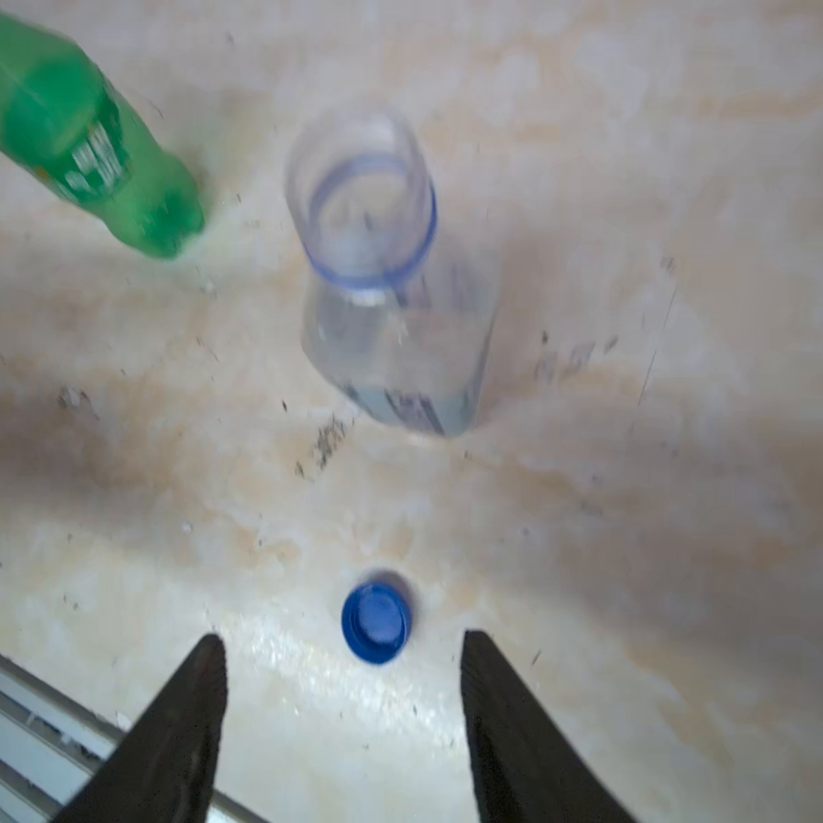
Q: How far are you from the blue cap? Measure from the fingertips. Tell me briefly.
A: The blue cap sits 14.1 centimetres from the gripper's fingertips.
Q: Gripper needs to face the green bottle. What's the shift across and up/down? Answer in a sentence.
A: The horizontal and vertical correction to target the green bottle is 13.7 centimetres to the left and 10.2 centimetres up.
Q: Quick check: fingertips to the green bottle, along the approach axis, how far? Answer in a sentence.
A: The forward distance from the fingertips along the tool axis to the green bottle is 18.6 centimetres.
